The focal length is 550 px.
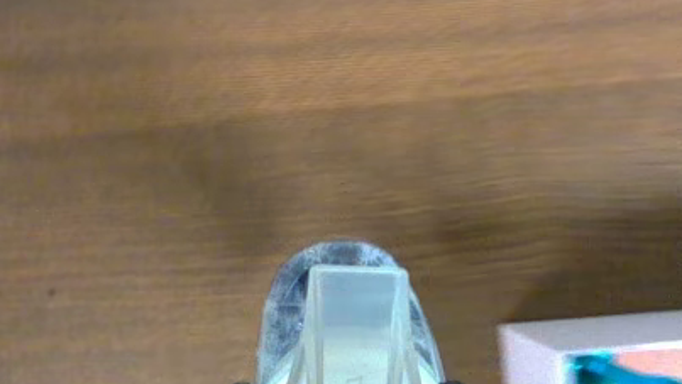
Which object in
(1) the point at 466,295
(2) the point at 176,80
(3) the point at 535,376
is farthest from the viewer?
(2) the point at 176,80

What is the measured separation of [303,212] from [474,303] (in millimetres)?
111

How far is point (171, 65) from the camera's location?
333 mm

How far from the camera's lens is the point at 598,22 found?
0.33 m

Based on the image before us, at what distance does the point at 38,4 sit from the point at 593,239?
0.36 meters

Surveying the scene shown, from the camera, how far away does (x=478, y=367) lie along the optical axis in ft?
1.00

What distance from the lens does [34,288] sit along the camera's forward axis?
12.48 inches

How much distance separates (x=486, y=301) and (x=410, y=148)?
9.9 cm

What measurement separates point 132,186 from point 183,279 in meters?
0.06

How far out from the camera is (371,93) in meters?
0.33

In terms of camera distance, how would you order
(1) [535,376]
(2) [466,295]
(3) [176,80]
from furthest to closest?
(3) [176,80]
(2) [466,295]
(1) [535,376]

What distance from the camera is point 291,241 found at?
31.7 centimetres

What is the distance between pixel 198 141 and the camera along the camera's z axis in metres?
0.33

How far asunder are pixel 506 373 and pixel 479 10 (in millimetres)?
214

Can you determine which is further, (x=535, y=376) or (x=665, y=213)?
(x=665, y=213)

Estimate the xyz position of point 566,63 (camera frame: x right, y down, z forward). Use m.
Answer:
(0.134, -0.076, 0.327)

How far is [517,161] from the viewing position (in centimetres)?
32.0

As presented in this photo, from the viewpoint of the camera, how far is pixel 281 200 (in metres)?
0.32

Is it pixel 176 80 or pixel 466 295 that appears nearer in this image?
pixel 466 295

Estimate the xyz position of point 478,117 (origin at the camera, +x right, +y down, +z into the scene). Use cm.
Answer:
(8.1, -4.4, 32.4)

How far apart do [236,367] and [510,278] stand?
0.540 feet

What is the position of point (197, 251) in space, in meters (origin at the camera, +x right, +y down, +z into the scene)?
(-0.083, 0.034, 0.318)
